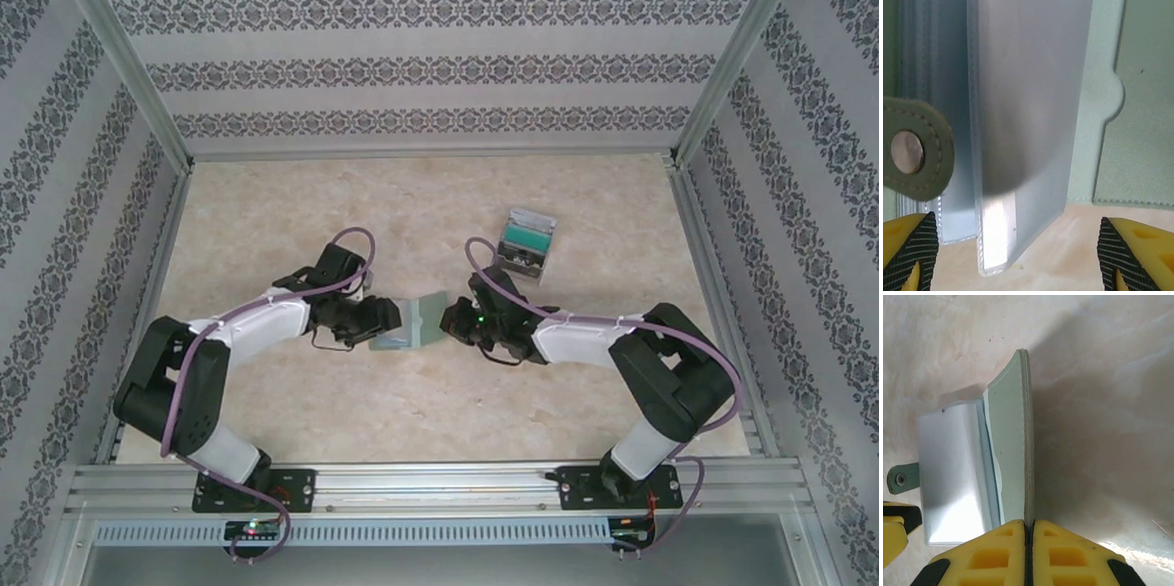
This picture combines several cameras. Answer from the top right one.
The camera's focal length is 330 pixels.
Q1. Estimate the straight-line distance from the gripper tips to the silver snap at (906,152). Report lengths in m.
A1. The silver snap at (906,152) is 0.040 m away.

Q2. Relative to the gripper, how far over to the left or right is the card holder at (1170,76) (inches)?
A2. It's 2.6 in right.

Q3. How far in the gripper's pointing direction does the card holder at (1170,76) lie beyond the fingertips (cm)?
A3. 6.4 cm ahead.

